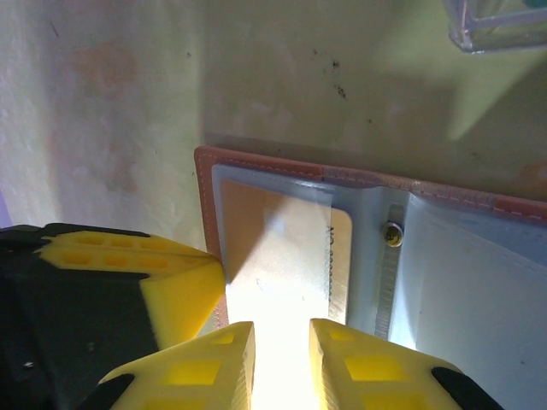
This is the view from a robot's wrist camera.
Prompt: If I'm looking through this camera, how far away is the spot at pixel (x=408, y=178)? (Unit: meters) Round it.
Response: 0.09

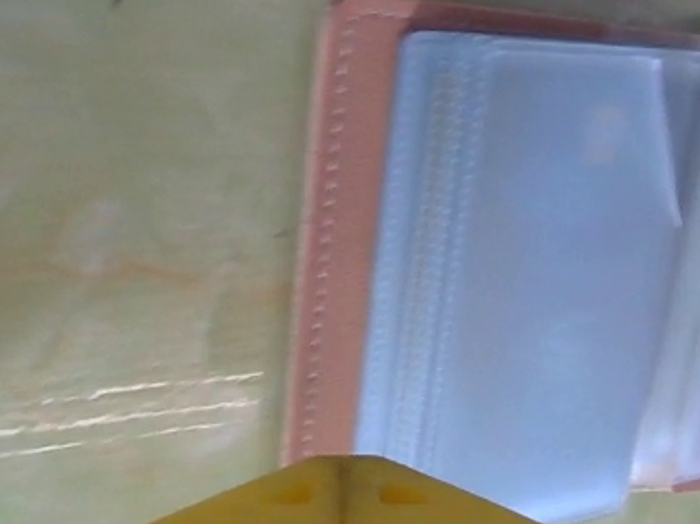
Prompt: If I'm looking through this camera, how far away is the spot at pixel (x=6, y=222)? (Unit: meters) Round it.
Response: 0.10

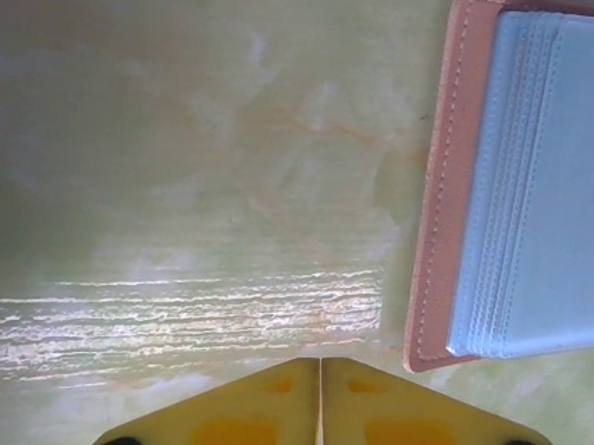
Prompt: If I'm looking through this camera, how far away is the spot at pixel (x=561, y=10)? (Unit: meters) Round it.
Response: 0.14

